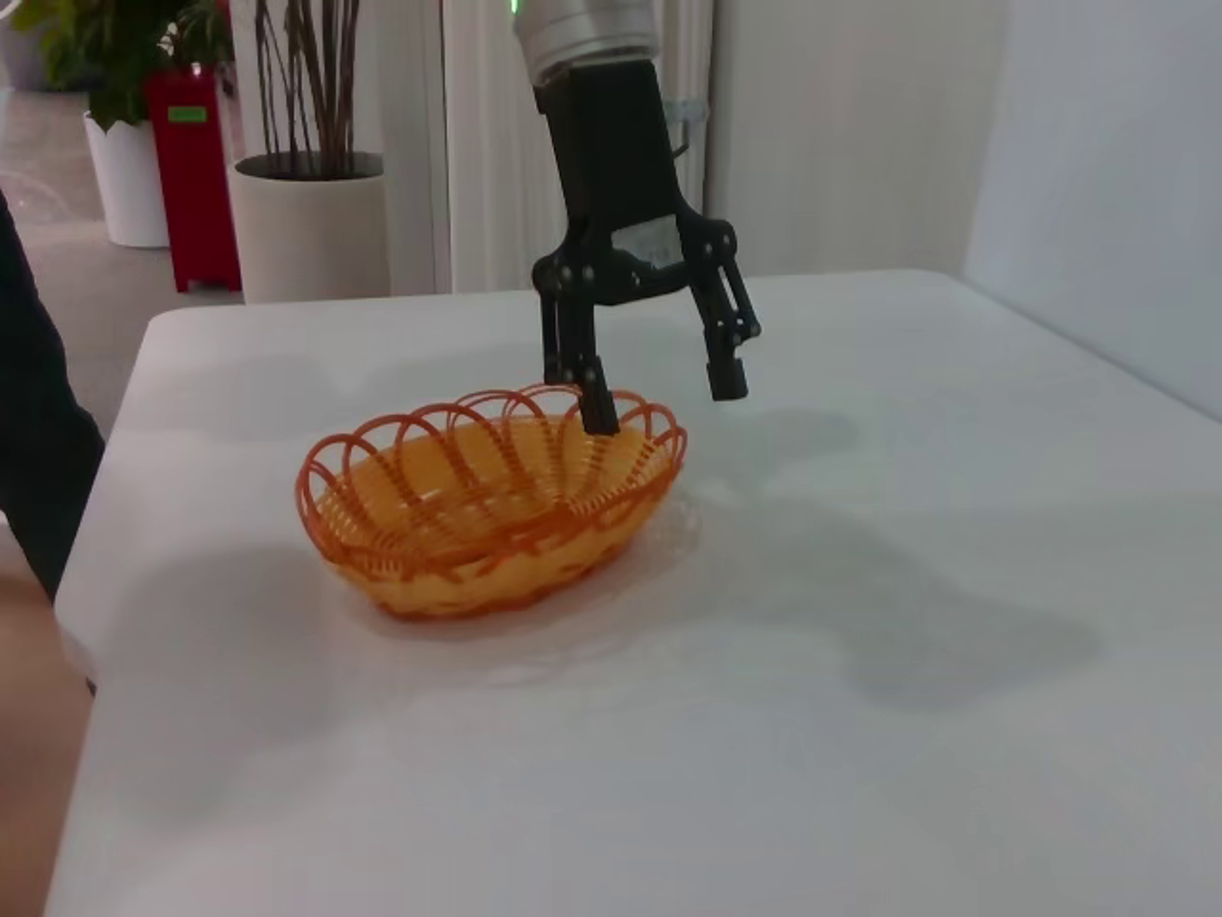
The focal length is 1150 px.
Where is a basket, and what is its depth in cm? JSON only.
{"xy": [468, 507], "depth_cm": 53.6}
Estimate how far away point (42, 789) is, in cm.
147.4
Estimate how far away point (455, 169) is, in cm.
193.5
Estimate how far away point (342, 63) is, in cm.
247.5
